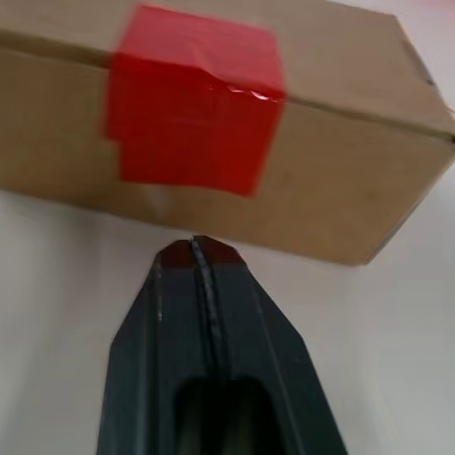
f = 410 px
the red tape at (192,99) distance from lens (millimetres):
108
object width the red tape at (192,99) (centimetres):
4.7
